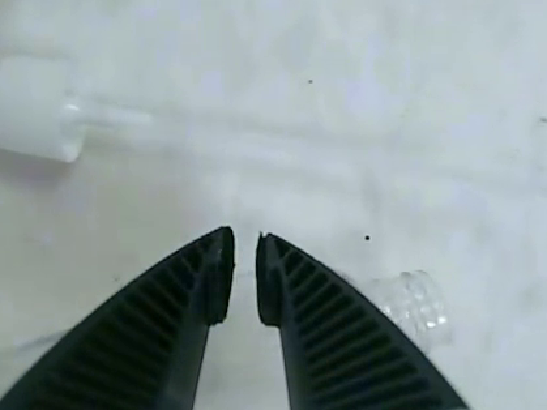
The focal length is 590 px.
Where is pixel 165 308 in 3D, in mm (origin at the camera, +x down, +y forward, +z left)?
(19, 109, 20)

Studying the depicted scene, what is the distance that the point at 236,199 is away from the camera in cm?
16.1

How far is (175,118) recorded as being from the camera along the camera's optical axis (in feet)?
0.52

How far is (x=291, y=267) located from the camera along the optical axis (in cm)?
12.3

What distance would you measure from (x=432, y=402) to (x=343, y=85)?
9.5 cm

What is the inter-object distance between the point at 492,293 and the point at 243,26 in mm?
102

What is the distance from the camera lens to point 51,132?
15.2 centimetres

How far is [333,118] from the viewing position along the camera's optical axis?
16.1 centimetres

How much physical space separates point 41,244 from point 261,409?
7.5 centimetres

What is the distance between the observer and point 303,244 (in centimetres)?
16.3

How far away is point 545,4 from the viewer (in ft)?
0.53

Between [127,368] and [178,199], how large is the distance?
0.236 feet

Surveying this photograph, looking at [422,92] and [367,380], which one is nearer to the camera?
[367,380]

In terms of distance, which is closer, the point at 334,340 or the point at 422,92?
the point at 334,340

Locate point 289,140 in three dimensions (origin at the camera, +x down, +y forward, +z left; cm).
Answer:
(-1.8, 16.1, -0.4)

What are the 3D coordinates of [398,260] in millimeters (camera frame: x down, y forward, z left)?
(16, 165, -35)

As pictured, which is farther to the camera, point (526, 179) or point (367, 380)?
point (526, 179)

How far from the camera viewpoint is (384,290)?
0.537 feet

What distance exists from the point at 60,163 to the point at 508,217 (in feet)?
0.41

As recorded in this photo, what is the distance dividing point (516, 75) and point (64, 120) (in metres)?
0.12

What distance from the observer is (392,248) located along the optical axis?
0.17 metres
